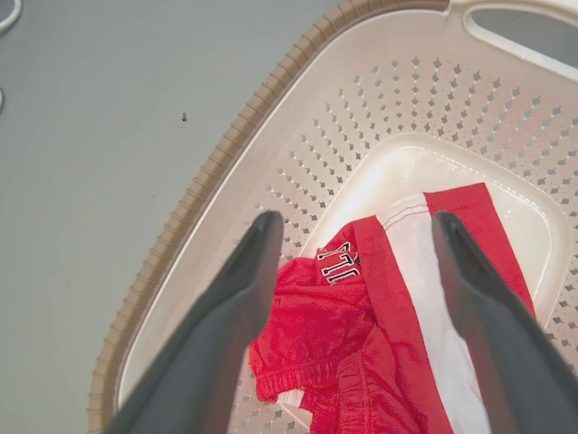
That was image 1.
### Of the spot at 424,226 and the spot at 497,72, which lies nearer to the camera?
the spot at 497,72

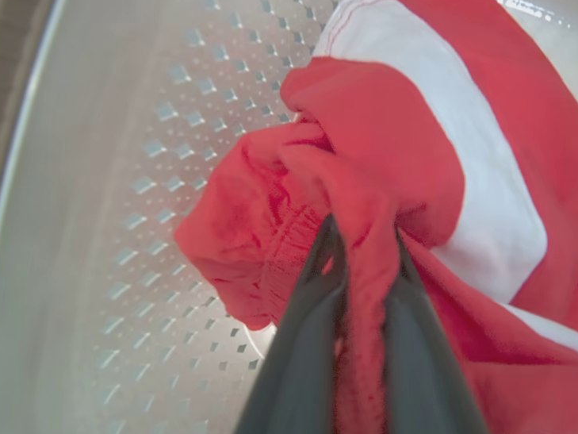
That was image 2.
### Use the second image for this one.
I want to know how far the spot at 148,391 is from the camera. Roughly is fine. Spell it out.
eighteen centimetres

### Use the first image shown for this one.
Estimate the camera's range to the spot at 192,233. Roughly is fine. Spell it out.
twenty-one centimetres

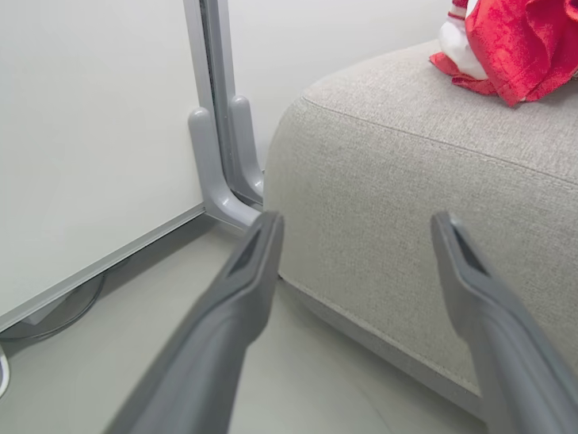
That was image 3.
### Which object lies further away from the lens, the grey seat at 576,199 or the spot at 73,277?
the spot at 73,277

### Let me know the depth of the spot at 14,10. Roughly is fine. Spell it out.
forty-two centimetres

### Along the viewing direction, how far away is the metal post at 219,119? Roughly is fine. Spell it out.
sixty-eight centimetres

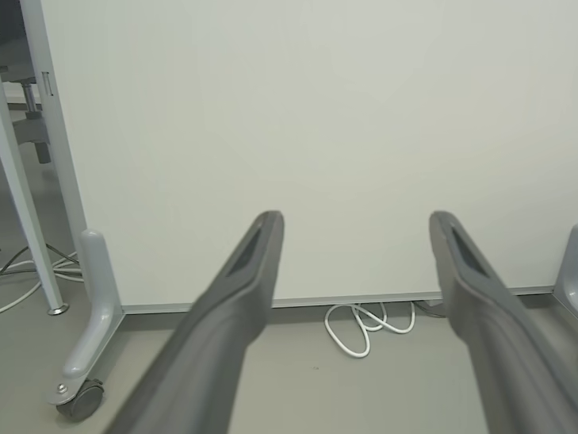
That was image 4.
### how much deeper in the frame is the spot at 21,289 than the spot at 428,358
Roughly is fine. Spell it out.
twenty-nine centimetres

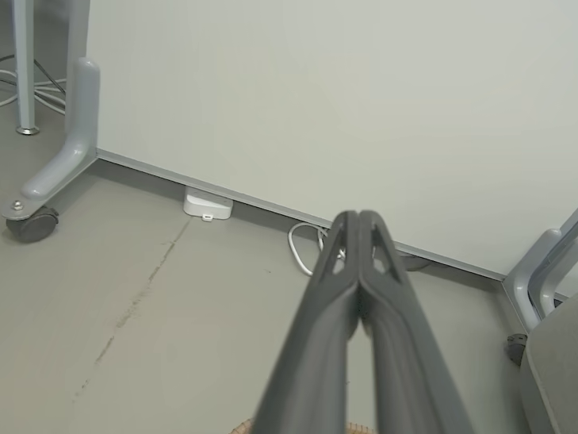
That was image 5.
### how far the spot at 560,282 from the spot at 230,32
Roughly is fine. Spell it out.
eighty-nine centimetres

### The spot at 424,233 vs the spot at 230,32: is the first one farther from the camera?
yep

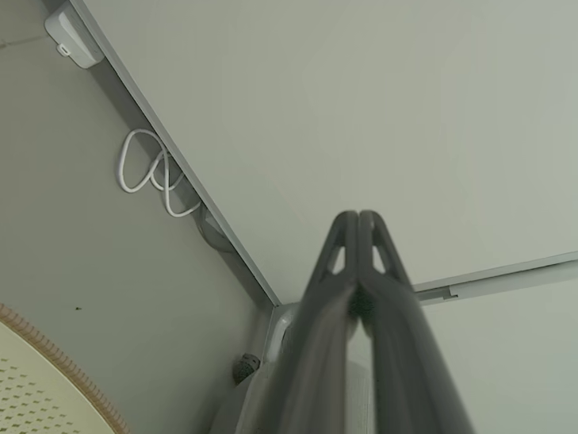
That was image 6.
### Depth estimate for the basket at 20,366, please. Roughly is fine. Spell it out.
forty-three centimetres

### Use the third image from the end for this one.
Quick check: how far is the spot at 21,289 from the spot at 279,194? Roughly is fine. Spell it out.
seventy-one centimetres

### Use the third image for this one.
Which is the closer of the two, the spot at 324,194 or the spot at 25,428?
the spot at 324,194

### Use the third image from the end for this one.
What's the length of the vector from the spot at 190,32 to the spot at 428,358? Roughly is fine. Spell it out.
seventy-one centimetres

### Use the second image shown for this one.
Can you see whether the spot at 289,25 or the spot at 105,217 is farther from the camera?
the spot at 289,25

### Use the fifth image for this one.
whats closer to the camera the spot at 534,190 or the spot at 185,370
the spot at 185,370

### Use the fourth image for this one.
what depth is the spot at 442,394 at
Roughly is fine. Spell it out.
sixty-seven centimetres

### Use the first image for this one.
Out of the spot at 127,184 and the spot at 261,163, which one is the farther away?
the spot at 127,184

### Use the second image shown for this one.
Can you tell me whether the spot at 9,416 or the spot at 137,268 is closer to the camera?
the spot at 9,416

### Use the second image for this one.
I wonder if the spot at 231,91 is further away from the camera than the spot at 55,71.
yep

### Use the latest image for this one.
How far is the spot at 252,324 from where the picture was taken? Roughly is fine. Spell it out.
one hundred two centimetres

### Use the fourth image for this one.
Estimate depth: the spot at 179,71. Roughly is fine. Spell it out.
sixty-three centimetres

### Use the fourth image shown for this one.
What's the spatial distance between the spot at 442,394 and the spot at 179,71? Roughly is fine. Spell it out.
seventy centimetres

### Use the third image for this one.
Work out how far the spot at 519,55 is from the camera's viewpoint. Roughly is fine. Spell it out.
twenty-eight centimetres

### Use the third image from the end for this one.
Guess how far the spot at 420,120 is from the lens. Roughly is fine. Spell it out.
sixty-four centimetres

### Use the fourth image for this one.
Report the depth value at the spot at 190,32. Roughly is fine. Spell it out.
sixty centimetres

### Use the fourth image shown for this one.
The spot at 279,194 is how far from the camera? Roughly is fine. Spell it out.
seventy-one centimetres

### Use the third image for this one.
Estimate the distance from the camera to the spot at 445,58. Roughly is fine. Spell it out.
thirty-six centimetres

